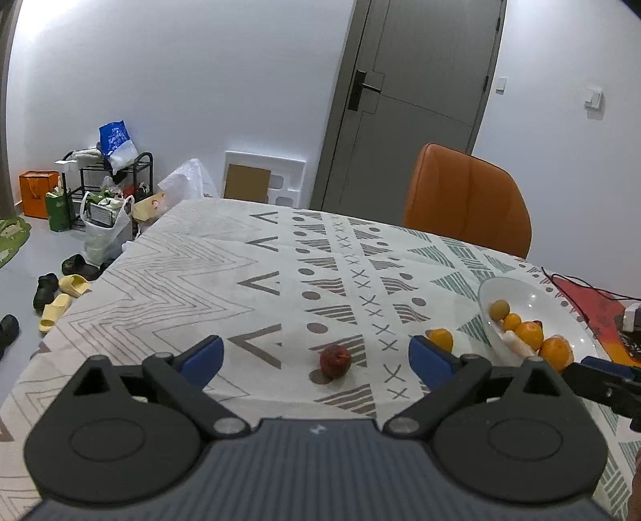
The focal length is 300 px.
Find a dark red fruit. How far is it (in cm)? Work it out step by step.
Position in the image: (335, 357)
Opposite edges: (319, 362), (351, 362)
Size in pixels = 351 − 319 = 32 px
True size ≈ 2.4 cm
Depth = focal length × true size / size in pixels = 300 × 2.4 / 32 = 22.5 cm
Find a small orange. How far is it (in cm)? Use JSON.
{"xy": [528, 332], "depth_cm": 26.5}
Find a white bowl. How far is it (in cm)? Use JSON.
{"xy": [526, 301], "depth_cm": 34.2}
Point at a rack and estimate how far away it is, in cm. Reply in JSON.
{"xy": [143, 163], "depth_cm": 147.1}
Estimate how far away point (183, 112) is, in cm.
140.1
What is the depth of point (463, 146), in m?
1.55
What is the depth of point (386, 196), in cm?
171.3
